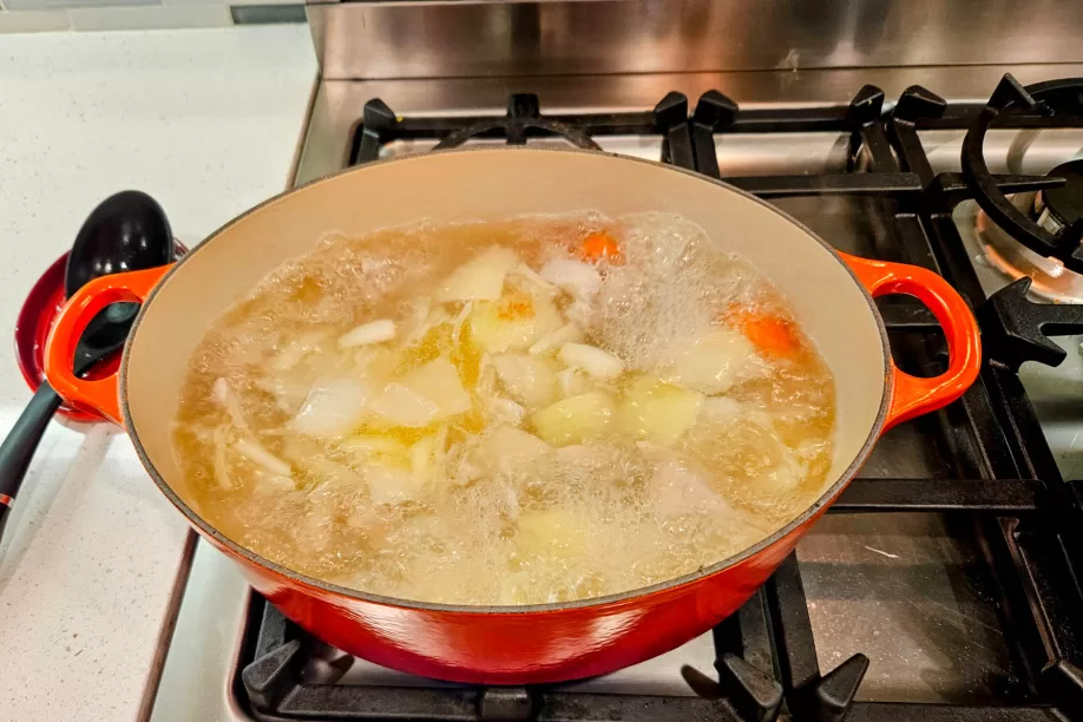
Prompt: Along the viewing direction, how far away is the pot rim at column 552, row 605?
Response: around 33.6 cm

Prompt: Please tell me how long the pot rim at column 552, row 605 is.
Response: around 28.0 cm

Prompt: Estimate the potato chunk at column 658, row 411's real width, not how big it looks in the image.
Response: around 3.9 cm

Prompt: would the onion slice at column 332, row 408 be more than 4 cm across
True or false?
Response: false

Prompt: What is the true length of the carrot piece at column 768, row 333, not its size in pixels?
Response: around 3.8 cm

